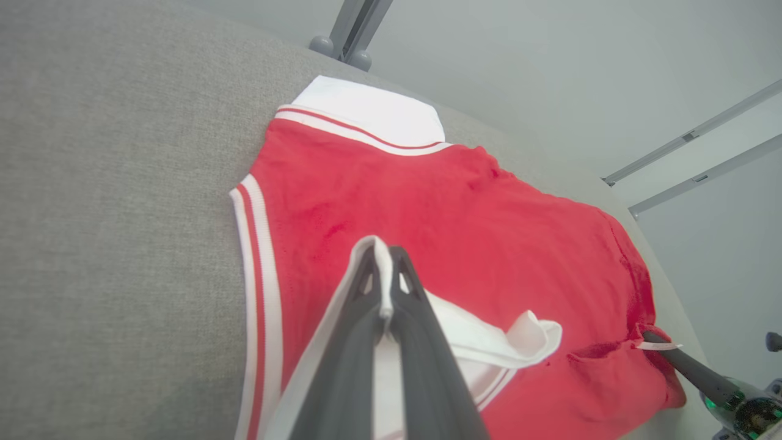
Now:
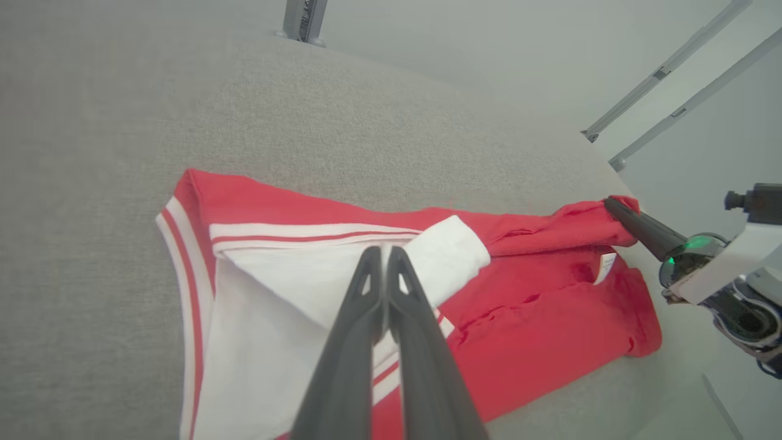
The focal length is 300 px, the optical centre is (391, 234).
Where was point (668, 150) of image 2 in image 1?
[684, 212]
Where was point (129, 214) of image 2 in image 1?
[197, 374]
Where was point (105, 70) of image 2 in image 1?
[156, 119]
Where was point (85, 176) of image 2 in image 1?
[132, 312]
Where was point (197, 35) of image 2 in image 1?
[266, 65]
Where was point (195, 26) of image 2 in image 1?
[263, 51]
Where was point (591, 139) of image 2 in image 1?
[610, 184]
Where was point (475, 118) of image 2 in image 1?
[542, 186]
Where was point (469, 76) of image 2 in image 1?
[510, 112]
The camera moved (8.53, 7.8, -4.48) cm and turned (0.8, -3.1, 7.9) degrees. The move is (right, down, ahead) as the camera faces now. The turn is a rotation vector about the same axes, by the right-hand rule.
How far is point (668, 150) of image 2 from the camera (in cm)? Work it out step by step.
Same point in image 1: (684, 212)
Lens distortion: too large to triangulate
Depth ≈ 91.9 cm
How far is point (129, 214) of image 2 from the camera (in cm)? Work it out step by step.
Same point in image 1: (197, 374)
Lens distortion: too large to triangulate
Depth ≈ 16.3 cm
